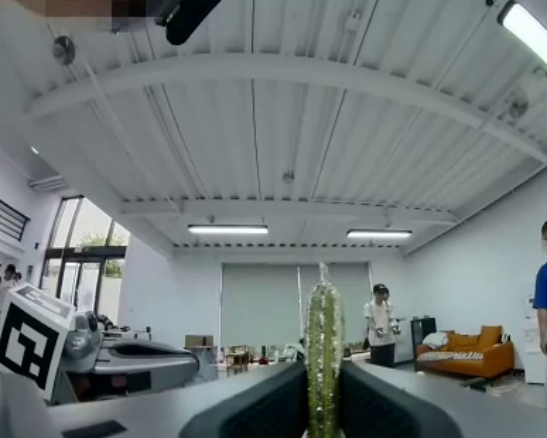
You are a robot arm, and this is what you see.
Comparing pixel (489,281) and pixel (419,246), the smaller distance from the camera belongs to pixel (489,281).
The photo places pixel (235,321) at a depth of 4.5 meters.
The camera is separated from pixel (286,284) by 4.8 meters.
